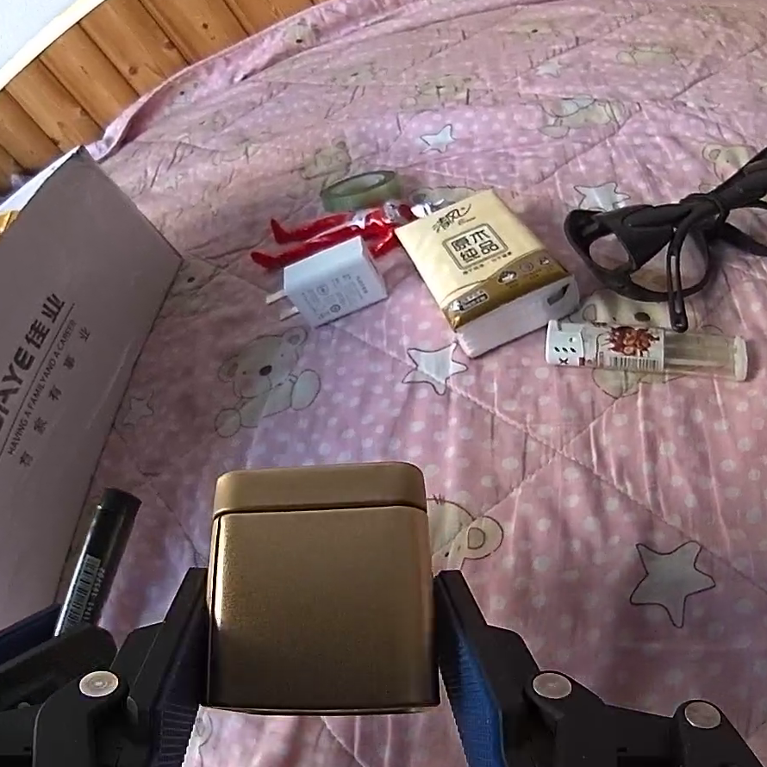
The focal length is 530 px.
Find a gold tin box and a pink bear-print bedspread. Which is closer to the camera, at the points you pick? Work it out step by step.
Gold tin box: pixel (321, 589), depth ≈ 10.1 cm
Pink bear-print bedspread: pixel (671, 563), depth ≈ 13.7 cm
Comparison: 10.1 < 13.7
Closer to the camera: gold tin box
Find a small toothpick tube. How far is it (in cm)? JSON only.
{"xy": [645, 346], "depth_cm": 16.7}
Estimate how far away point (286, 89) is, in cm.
46.7
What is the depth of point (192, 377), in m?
0.29
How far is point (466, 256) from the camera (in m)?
0.21
